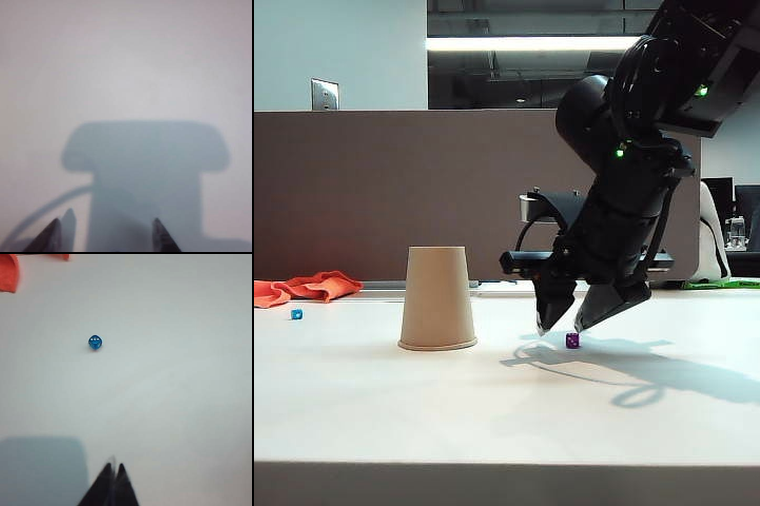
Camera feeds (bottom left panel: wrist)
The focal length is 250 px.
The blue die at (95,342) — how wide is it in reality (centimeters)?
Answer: 1.6 centimeters
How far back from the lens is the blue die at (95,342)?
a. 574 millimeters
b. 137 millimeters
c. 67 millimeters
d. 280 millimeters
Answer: d
